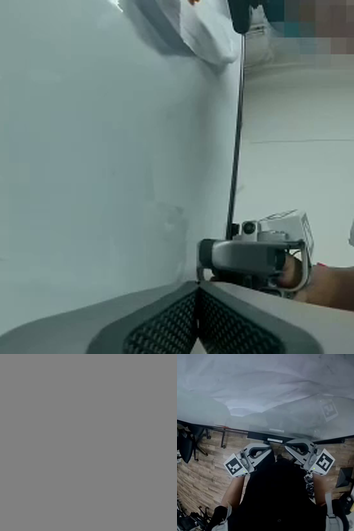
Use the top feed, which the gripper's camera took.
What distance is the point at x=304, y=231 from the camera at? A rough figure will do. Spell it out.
twenty centimetres
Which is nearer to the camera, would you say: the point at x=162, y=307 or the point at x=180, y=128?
the point at x=162, y=307
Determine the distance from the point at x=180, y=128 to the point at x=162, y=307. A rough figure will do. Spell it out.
nineteen centimetres
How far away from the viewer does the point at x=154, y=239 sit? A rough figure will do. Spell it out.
twenty centimetres
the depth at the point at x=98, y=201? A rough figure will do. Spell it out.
fifteen centimetres
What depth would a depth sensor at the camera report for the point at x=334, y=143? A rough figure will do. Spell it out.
one hundred forty-nine centimetres
